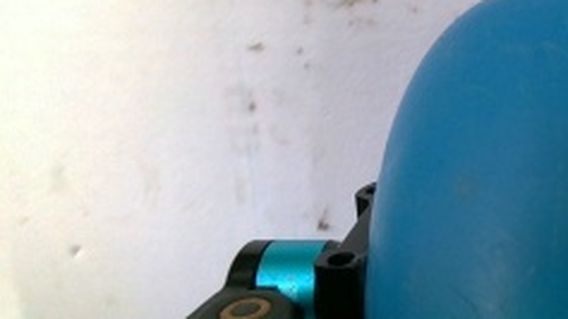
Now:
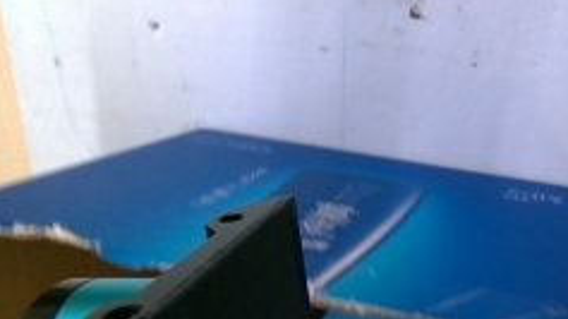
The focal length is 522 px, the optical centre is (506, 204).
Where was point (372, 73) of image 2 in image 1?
hidden
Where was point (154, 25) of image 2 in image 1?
[74, 249]
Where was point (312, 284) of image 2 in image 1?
out of view
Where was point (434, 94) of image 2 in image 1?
hidden
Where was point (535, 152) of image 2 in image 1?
out of view
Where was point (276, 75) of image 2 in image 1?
[198, 286]
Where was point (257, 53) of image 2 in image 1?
[177, 268]
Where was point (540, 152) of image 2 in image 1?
out of view
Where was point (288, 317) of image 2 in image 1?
on the gripper
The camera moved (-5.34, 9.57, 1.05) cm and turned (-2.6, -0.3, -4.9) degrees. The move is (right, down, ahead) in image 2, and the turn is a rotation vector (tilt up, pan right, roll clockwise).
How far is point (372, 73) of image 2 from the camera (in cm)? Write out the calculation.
In image 1: hidden, so can't triangulate
Depth ≈ 30.3 cm
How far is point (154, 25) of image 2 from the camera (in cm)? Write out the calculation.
In image 1: (74, 249)
Lens distortion: small
With the camera's turn undone = (74, 249) rotated by (2.6, 0.3, 4.9) degrees = (78, 188)
Shift in y = 188 - 25 = 163 px
Pixels from centre = 188 - 204 = -16 px
Depth = (focal length * move down - pixels from centre * move ahead) / shift = (522 * 9.57 - (-16) * 1.05) / 163 = (4995.54 - (-16.8)) / 163 = 5012.34 / 163 = 30.8 cm
